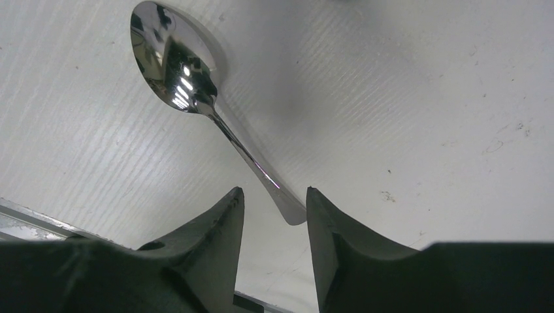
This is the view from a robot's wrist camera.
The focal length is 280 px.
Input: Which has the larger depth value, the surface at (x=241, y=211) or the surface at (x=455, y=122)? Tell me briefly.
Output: Probably the surface at (x=455, y=122).
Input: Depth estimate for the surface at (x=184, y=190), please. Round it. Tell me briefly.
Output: Estimated at 19 cm.
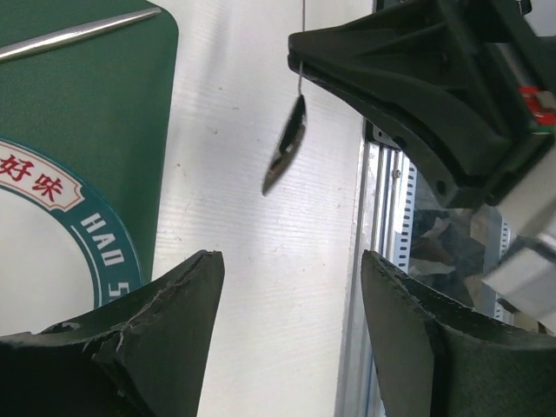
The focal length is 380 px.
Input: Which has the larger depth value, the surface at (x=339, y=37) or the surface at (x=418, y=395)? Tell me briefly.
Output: Probably the surface at (x=339, y=37).
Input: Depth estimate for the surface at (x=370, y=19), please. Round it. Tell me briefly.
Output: Estimated at 20 cm.
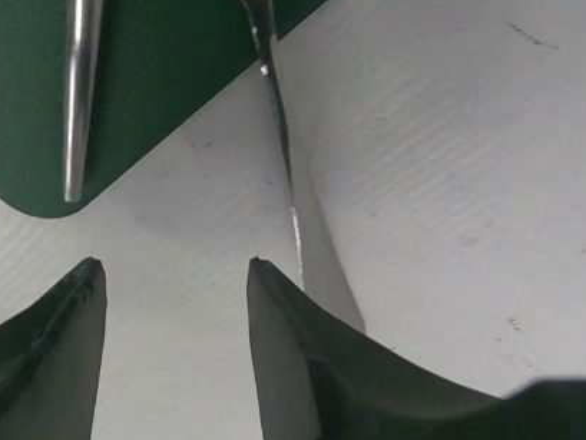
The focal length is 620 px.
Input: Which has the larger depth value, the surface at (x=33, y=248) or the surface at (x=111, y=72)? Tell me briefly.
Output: Probably the surface at (x=33, y=248).
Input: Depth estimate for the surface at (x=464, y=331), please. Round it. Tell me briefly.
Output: Estimated at 20 cm.
